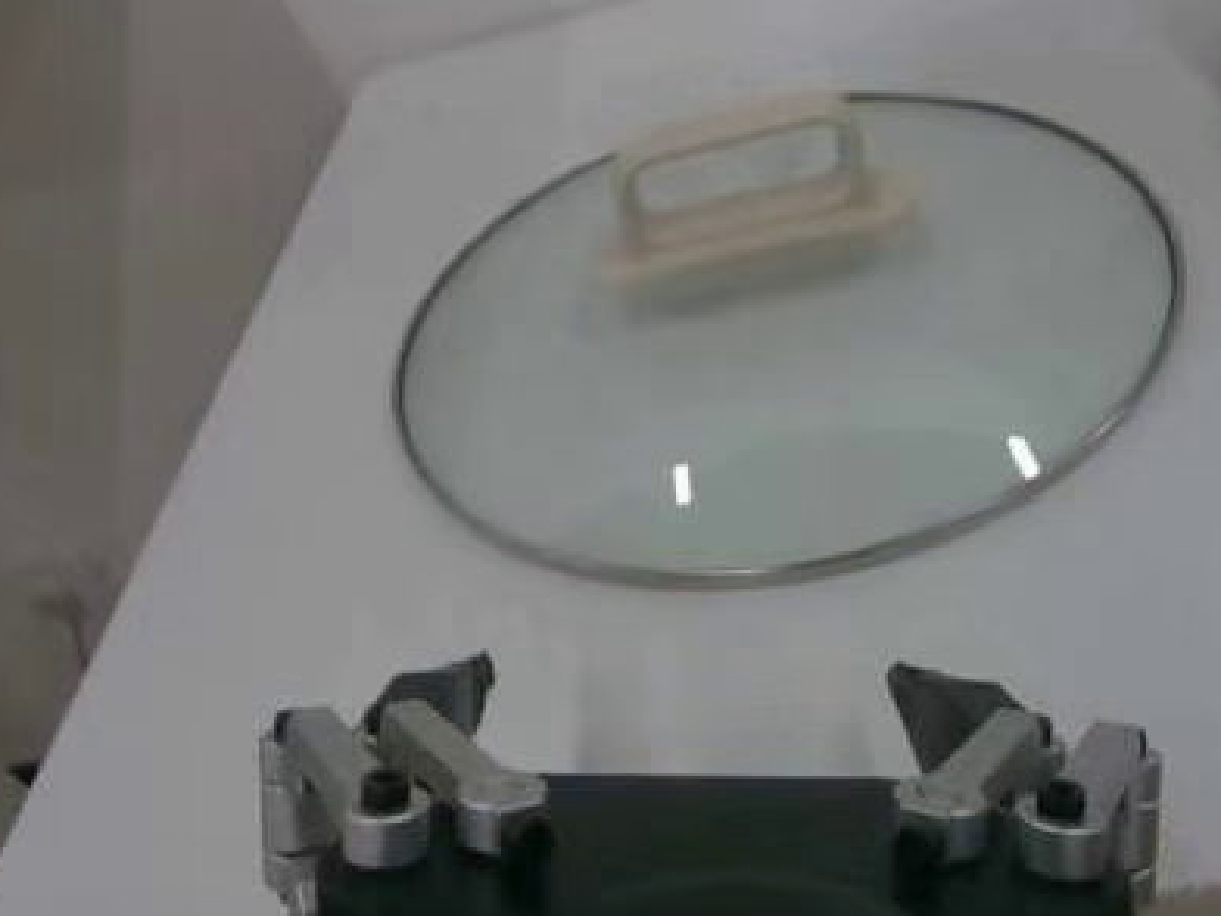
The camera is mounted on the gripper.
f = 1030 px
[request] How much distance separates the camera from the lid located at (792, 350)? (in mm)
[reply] The lid located at (792, 350) has a depth from the camera of 350 millimetres.
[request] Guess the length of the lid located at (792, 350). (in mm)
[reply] The estimate for the length of the lid located at (792, 350) is 273 millimetres.
